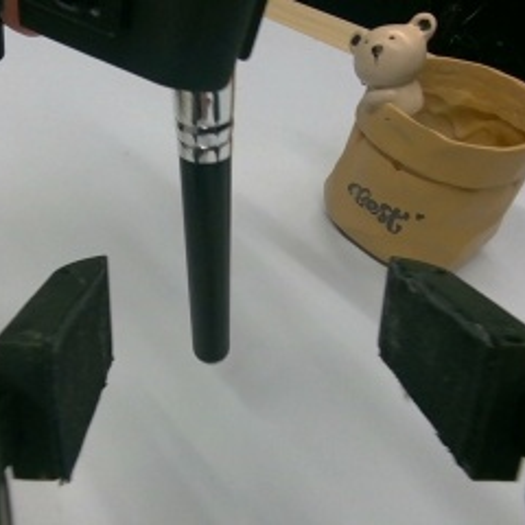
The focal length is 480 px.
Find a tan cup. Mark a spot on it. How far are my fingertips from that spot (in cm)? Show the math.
Where the fingertips would meet: at (244, 289), depth ≈ 11.2 cm
Tan cup: at (432, 169), depth ≈ 18.7 cm
Ahead = object depth - fingertip depth = 18.7 - 11.2 = 7.5 cm
Right of the fingertips ≈ 8.0 cm
Down from the fingertips ≈ -4.3 cm
Straight-line distance = √(ahead² + right² + down²) = √(7.5² + 8.0² + (-4.3)²) = 11.8 cm
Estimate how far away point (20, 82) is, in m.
0.373
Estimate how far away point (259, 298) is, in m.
0.222
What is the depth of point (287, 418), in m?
0.182
